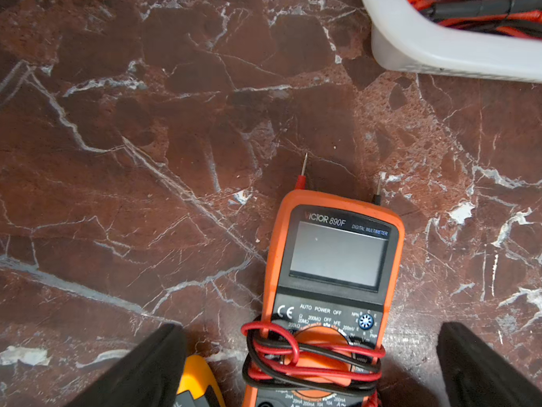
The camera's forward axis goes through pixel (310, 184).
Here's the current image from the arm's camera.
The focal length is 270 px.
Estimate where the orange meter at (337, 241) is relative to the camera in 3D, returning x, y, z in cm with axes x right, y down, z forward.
(1.6, 3.1, 16.0)
